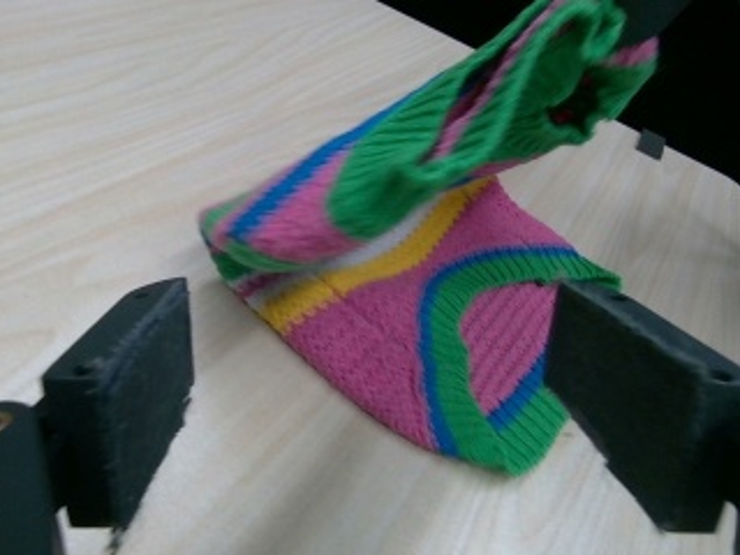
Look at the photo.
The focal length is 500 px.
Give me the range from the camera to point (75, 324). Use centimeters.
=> 17.2 centimetres.
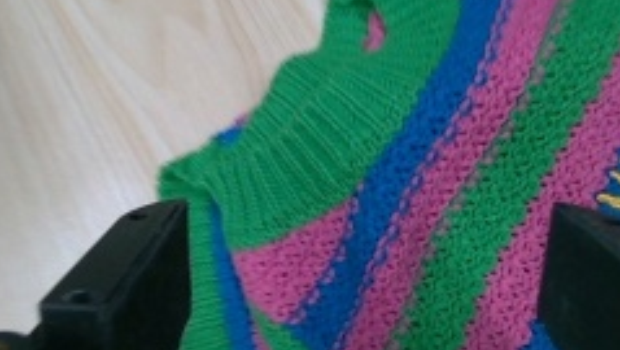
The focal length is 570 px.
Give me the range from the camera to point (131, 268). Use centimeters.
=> 7.4 centimetres.
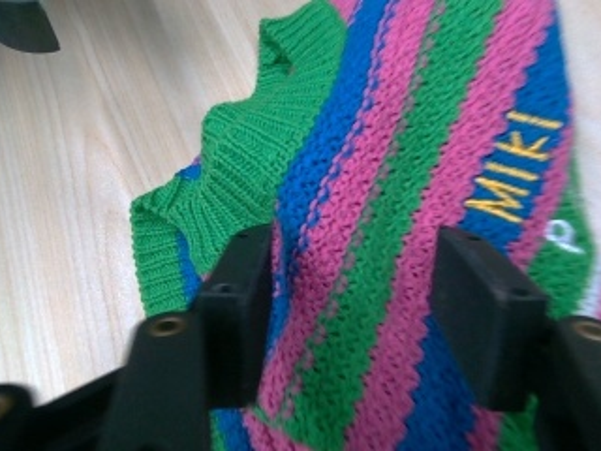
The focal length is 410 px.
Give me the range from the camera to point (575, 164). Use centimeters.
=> 12.5 centimetres.
